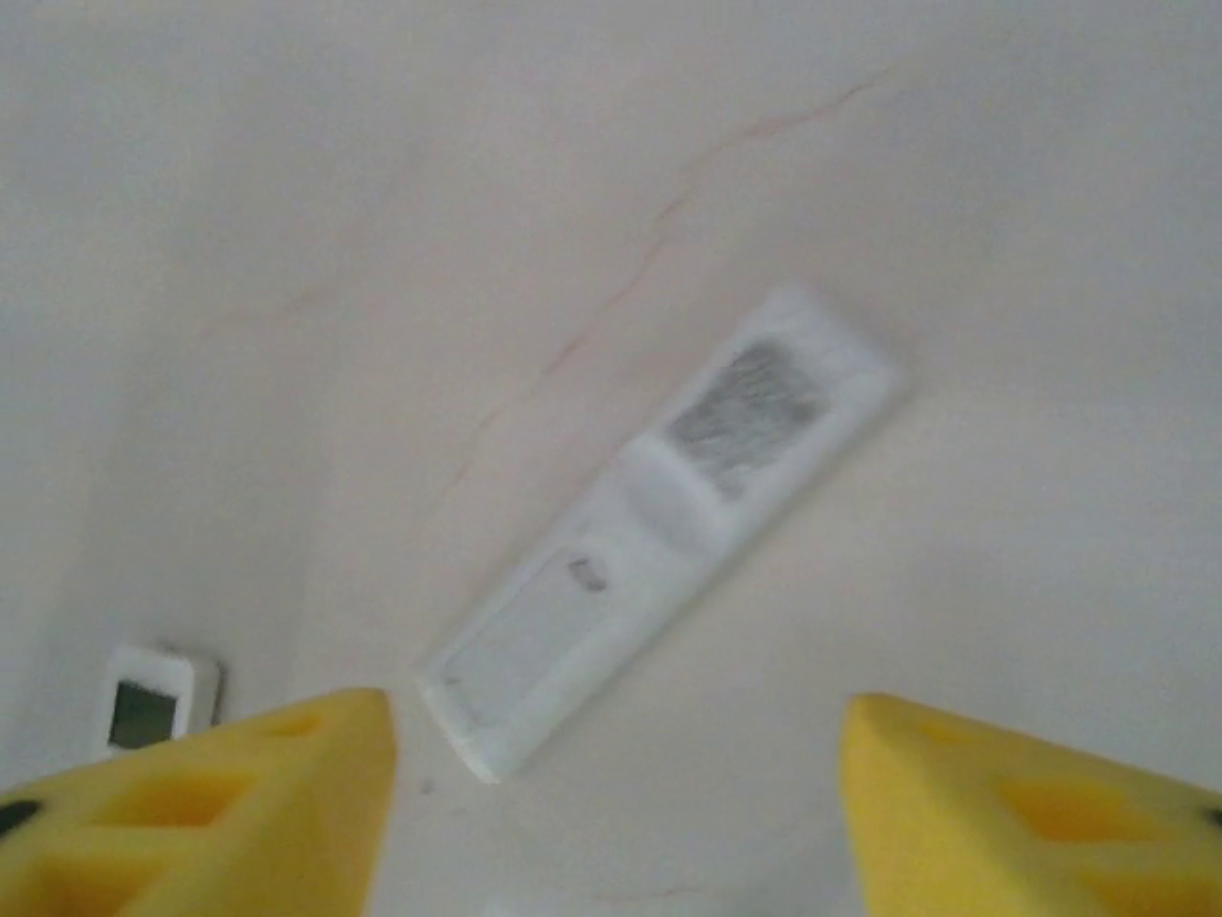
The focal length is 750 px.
real length of the long remote @ [657, 530]: 18 centimetres.
the small remote @ [149, 703] vs the long remote @ [657, 530] farther: The small remote.
width (the long remote @ [657, 530]): 5 centimetres.
